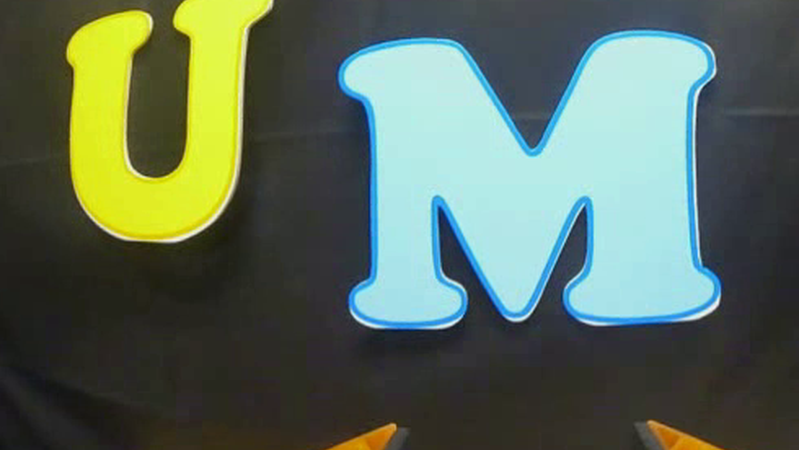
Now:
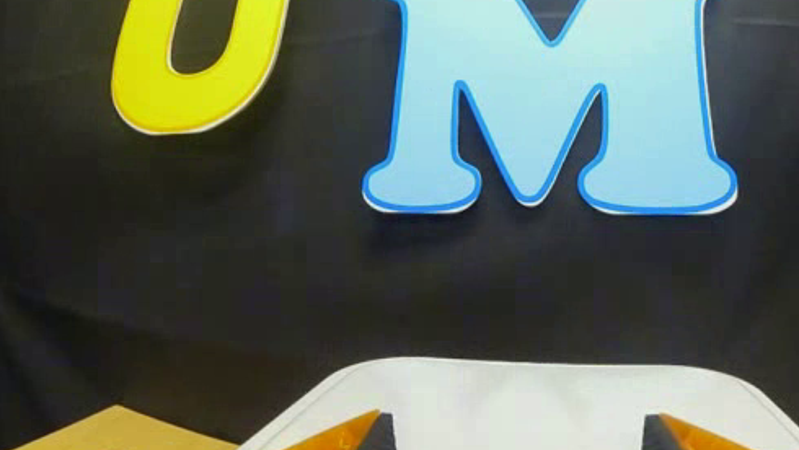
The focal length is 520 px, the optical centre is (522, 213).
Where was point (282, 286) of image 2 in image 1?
[284, 383]
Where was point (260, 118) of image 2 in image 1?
[232, 224]
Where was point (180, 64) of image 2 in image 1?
[140, 165]
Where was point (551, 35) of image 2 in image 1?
[532, 140]
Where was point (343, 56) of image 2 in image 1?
[310, 155]
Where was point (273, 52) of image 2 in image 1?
[235, 158]
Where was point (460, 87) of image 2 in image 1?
[438, 202]
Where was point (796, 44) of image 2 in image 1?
[792, 132]
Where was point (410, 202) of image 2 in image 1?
[397, 319]
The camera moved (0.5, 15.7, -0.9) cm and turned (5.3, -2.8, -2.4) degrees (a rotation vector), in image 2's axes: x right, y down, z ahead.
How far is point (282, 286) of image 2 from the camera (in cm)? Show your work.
Same point in image 1: (284, 383)
Lens distortion: too large to triangulate
Depth: about 48.8 cm
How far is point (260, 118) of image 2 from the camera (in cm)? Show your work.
Same point in image 1: (232, 224)
Lens distortion: too large to triangulate
Depth: about 47.7 cm
